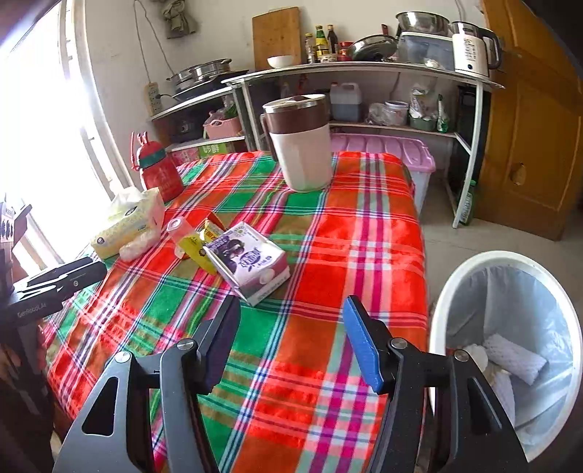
From the lens, the spot at pixel 252,88 is about eighty-seven centimetres away.
From the lens, the spot at pixel 172,332 is about nineteen centimetres away.
From the lens, the spot at pixel 214,131 is about one hundred centimetres away.
From the lens, the spot at pixel 344,141 is about ninety-eight centimetres away.
From the lens, the spot at pixel 438,265 is about seventy-seven centimetres away.
From the lens, the spot at pixel 282,75 is about ninety-seven centimetres away.
The spot at pixel 356,393 appears at a camera distance of thirteen centimetres.
The actual distance between the spot at pixel 356,393 and the spot at pixel 282,75 is close to one hundred thirty-three centimetres.
